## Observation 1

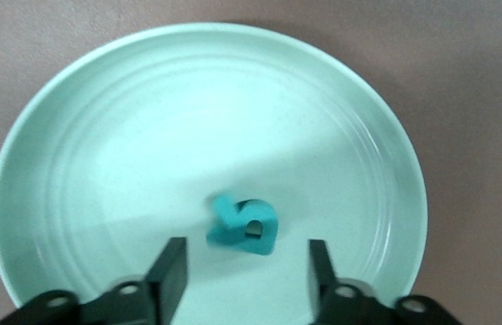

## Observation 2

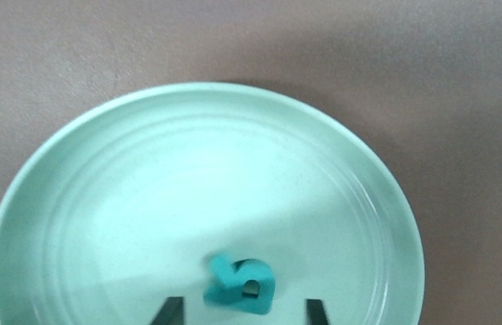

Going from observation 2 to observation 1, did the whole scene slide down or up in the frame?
up

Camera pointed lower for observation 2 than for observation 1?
no

